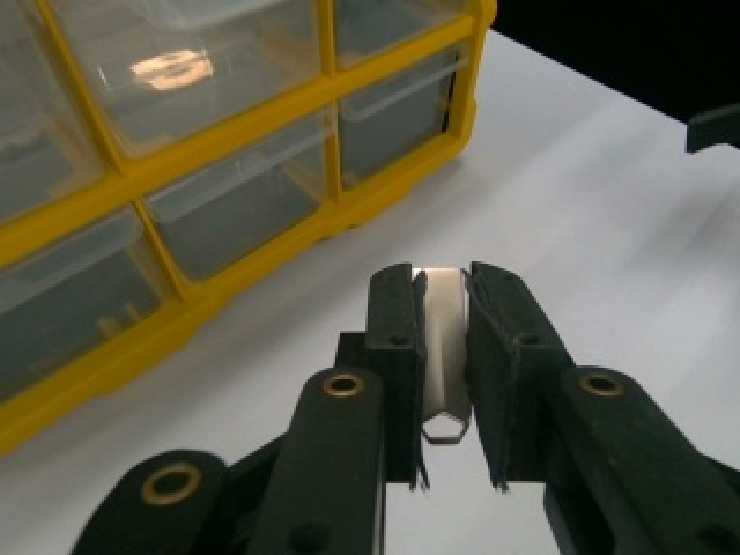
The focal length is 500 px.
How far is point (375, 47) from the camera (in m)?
0.289
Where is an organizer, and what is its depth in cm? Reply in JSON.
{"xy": [149, 142], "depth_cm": 22.3}
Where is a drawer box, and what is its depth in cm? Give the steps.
Pixel: (230, 206)
Opposite edges: (166, 242), (322, 164)
Size in the image = √((322 - 166)² + (242 - 164)²) = 174 px
True size ≈ 10.5 cm
Distance = focal length · true size / size in the image = 500 · 10.5 / 174 = 30.2 cm
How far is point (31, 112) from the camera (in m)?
0.182
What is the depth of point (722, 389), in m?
0.302
